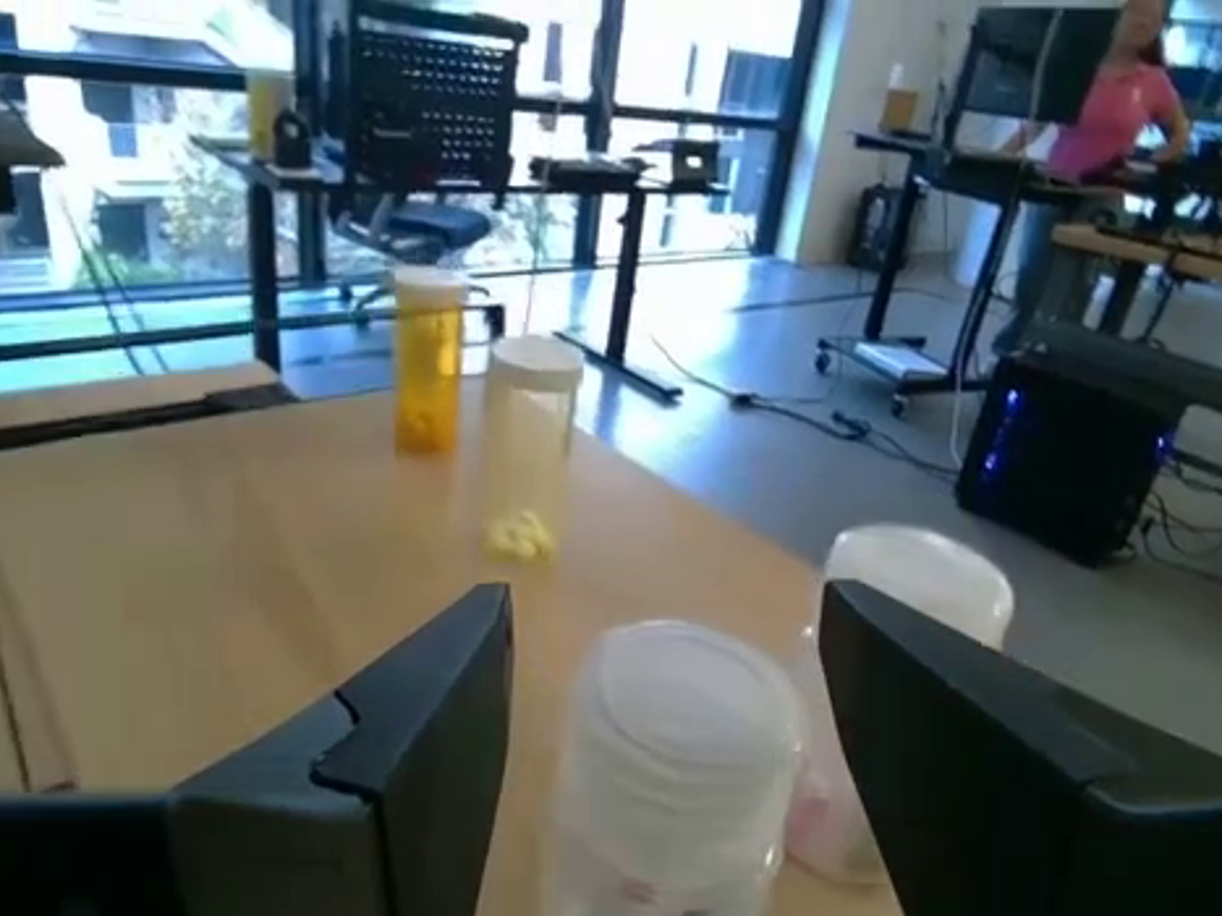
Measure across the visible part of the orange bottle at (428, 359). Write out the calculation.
Actual size ≈ 2.3 cm
Edges: (393, 359), (461, 359)
Size in pixels = 461 - 393 = 68 px
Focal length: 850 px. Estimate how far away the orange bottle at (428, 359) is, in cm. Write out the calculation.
Depth = focal length × actual size / size in pixels = 850 × 2.3 / 68 = 28.7 cm
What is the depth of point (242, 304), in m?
3.367
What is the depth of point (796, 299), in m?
4.597
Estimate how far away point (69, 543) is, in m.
0.223
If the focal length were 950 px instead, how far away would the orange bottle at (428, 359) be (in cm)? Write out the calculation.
Depth = focal length × actual size / size in pixels = 950 × 2.3 / 68 = 32.1 cm
